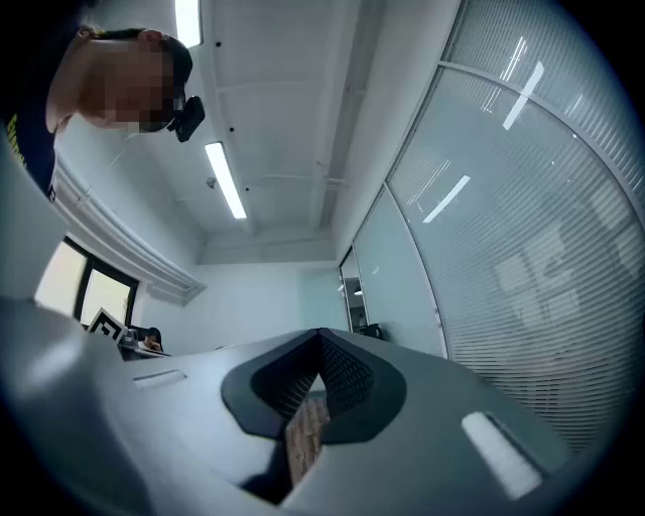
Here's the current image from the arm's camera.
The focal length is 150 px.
Prompt: Point (216, 214) vs point (412, 234): how much deeper into the scene is the first? Roughly is fine.
Response: 1.7 metres

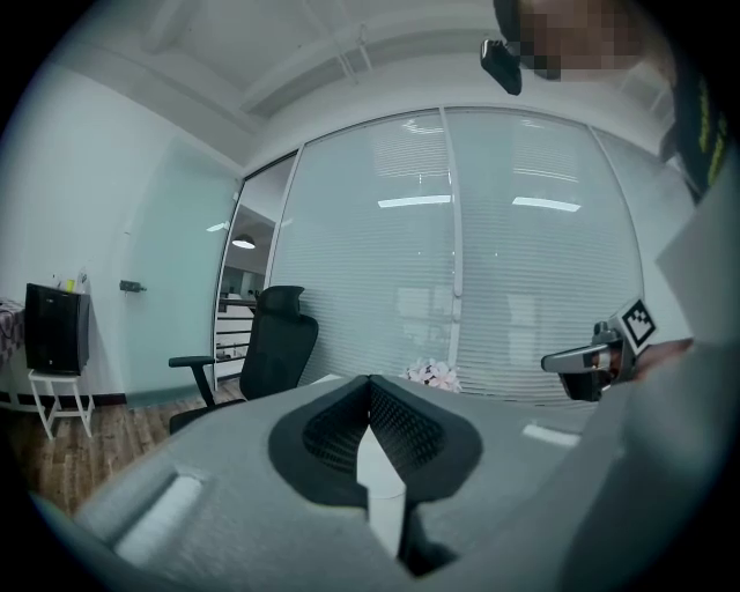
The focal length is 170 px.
Prompt: Point (219, 349) vs point (426, 323): how much deeper into the scene is the first? Roughly is fine.
Response: 0.9 metres

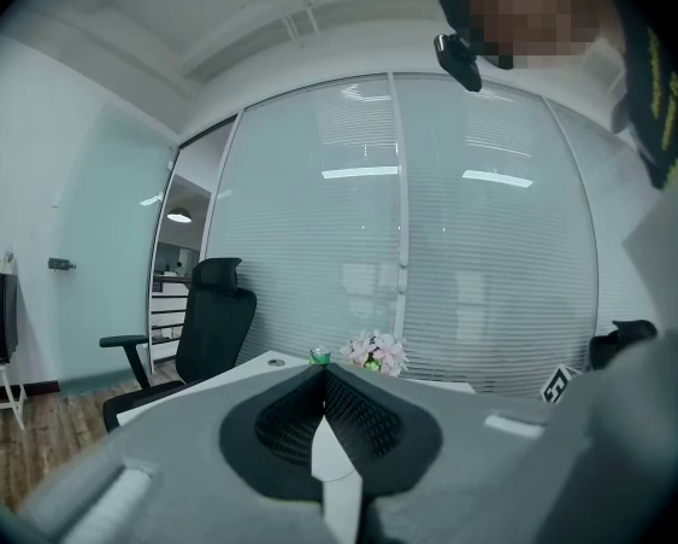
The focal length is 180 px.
Prompt: Point (298, 346) vs point (228, 373): how much deeper into the scene is the first? Roughly is fine.
Response: 0.3 metres

